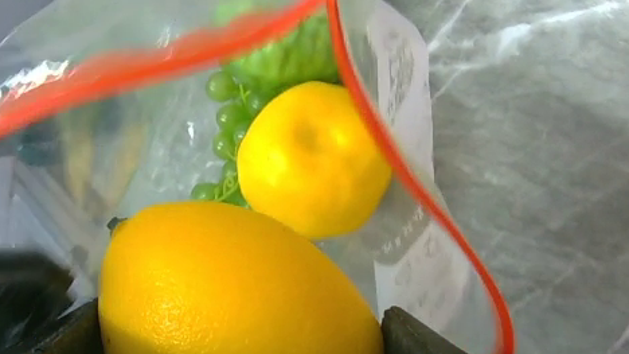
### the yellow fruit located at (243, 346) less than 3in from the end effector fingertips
yes

